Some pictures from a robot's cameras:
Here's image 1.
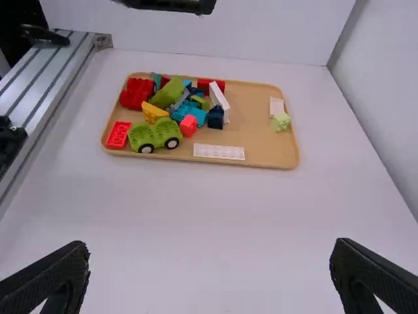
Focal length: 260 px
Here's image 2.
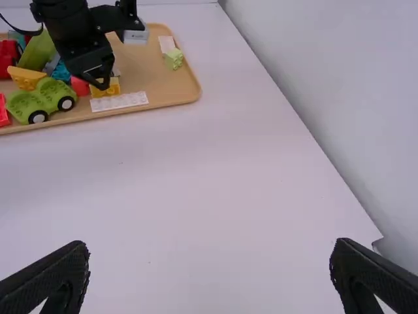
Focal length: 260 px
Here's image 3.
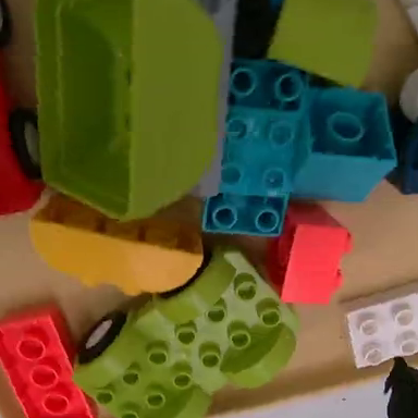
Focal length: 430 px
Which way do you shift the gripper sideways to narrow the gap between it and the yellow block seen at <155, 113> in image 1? left
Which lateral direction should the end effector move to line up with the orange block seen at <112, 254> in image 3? left
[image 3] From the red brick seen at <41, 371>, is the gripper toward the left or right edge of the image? right
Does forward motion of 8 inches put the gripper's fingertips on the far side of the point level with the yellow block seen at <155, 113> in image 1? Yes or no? no
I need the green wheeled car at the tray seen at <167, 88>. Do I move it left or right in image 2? right
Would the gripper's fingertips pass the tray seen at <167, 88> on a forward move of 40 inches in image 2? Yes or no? yes
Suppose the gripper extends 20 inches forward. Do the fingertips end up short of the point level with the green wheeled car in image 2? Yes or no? no
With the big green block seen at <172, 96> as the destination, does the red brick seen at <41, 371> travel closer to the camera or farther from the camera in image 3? closer
